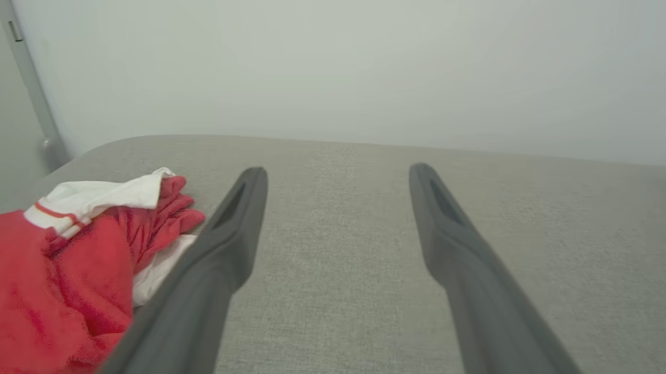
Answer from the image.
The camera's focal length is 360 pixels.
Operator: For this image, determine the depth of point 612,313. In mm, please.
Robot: 245
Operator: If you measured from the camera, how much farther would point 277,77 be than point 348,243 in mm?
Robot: 320
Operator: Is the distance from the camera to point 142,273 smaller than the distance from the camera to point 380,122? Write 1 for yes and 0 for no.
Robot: 1
